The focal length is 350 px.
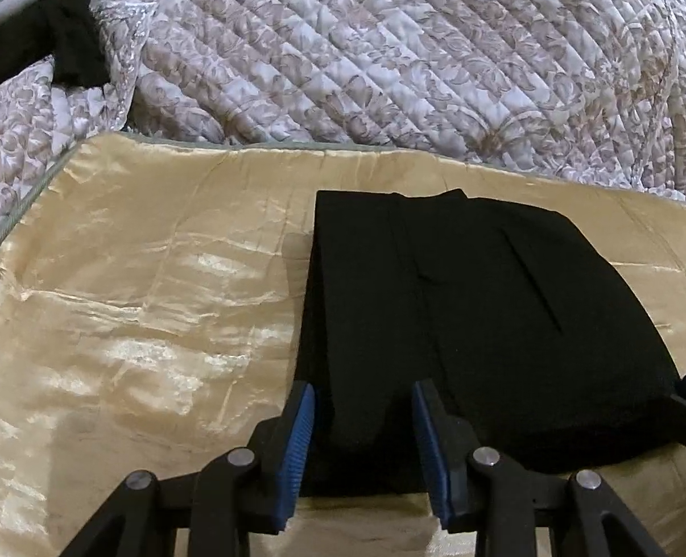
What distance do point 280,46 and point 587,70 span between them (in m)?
0.39

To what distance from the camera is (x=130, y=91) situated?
33.1 centimetres

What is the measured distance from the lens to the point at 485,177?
0.34 m

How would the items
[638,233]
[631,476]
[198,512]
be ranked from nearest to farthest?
[198,512]
[631,476]
[638,233]

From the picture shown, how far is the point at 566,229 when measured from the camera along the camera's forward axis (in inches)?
8.52

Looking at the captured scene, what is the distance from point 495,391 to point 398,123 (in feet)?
1.15

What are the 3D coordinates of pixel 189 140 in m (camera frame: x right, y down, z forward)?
(-0.193, -0.175, 0.385)

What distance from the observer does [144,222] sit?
0.814 feet

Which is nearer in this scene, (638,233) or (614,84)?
(638,233)

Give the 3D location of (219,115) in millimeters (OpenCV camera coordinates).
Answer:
(-152, -199, 374)

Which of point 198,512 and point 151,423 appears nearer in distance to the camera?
point 198,512

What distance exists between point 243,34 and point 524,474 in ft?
1.51

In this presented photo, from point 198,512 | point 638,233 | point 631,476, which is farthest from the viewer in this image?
point 638,233

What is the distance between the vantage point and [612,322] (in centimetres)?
14.7

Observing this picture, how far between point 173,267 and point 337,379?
149mm

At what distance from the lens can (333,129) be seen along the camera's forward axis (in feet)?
1.28

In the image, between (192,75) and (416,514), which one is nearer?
(416,514)

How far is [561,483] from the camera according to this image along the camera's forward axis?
0.196 ft

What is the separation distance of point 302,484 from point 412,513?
0.143 ft

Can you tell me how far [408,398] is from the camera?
0.12 m

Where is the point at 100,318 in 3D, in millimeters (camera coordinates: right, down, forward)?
(-149, 22, 176)

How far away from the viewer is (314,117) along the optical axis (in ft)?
1.26

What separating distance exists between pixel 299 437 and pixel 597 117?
54.3 cm
